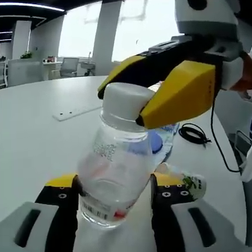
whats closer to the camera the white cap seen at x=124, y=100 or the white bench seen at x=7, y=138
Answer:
The white cap.
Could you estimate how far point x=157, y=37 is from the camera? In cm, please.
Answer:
214.6 centimeters.
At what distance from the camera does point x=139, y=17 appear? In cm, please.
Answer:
210.1 centimeters.
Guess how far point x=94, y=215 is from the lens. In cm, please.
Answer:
9.6 centimeters.
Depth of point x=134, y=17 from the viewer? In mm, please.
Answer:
2152 millimeters.
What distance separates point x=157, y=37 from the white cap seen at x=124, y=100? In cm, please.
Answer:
283.2 centimeters.
